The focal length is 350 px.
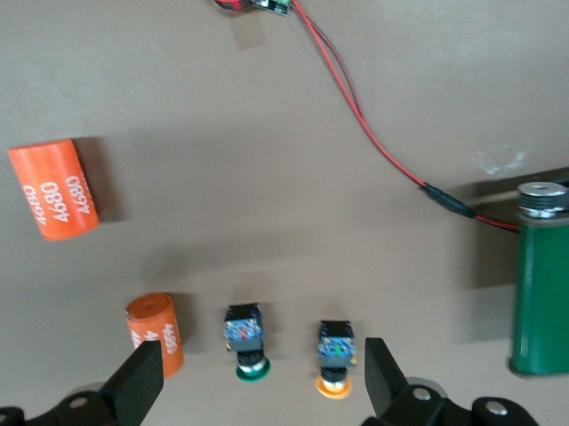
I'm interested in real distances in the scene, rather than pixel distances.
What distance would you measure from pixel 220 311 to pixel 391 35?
0.309m

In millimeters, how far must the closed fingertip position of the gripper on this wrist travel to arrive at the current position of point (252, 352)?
214

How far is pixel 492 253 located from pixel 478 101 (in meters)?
0.149

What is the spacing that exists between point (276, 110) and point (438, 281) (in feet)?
0.778

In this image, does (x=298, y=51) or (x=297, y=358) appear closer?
(x=298, y=51)

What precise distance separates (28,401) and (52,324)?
13.1 centimetres

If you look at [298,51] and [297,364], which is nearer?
[298,51]

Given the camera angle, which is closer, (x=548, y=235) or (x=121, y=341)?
(x=548, y=235)

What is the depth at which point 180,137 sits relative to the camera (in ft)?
1.001

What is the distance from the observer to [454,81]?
28.4 centimetres

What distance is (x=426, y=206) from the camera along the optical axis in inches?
12.77

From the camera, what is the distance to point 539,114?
0.292 metres

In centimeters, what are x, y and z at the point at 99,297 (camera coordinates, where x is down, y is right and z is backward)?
(8.8, -20.4, -37.0)

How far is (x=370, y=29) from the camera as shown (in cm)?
27.1

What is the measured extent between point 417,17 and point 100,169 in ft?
0.993

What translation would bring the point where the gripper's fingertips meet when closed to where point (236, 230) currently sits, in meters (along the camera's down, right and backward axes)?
(-0.049, -0.040, -0.173)

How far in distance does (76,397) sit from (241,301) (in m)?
0.268

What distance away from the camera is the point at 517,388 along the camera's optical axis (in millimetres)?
405

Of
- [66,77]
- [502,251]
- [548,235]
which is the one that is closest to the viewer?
[548,235]

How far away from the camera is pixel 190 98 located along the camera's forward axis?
0.961ft

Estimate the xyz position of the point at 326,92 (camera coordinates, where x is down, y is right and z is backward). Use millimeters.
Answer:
(-105, 33, -289)

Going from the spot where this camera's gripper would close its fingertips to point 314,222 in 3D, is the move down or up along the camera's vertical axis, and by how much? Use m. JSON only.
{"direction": "up", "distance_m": 0.057}

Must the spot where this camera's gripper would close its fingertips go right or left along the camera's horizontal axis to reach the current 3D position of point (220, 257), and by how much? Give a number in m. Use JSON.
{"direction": "left", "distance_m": 0.057}

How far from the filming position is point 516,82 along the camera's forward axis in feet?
0.930

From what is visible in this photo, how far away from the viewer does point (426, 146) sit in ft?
0.998

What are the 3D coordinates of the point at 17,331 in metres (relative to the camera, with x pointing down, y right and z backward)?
(0.130, -0.307, -0.388)

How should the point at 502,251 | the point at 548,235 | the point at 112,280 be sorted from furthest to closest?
the point at 112,280 → the point at 502,251 → the point at 548,235
